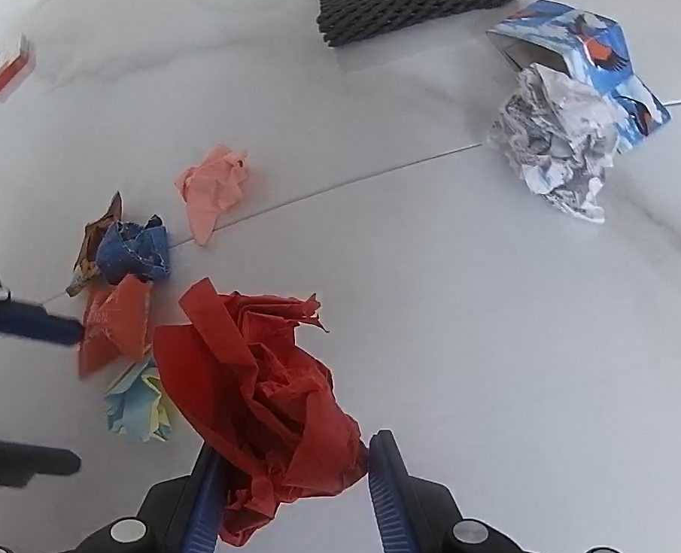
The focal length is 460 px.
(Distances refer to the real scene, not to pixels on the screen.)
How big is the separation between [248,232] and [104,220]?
114 mm

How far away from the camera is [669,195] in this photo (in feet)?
0.583

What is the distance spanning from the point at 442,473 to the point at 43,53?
2.367ft

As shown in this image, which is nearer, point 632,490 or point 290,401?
point 290,401

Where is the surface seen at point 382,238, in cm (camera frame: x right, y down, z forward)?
(2.0, -1.8, 21.6)

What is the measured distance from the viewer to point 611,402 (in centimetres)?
15.5

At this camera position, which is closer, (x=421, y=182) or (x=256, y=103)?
(x=421, y=182)

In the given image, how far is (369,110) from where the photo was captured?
252mm

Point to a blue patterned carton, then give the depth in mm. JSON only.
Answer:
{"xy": [588, 50], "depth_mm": 183}

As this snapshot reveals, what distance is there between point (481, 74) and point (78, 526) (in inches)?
13.59

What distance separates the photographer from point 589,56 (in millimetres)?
185

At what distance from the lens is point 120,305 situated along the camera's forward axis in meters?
0.203

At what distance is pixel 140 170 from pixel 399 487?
287 mm

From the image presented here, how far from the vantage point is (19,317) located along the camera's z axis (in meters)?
0.199

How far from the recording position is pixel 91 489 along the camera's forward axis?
8.27 inches

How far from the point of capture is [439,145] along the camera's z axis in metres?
0.228

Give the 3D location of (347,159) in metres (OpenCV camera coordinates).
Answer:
(0.004, -0.063, 0.242)

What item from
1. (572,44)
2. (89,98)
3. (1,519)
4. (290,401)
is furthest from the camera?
(89,98)

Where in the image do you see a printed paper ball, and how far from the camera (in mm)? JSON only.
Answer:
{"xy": [558, 142], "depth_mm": 165}
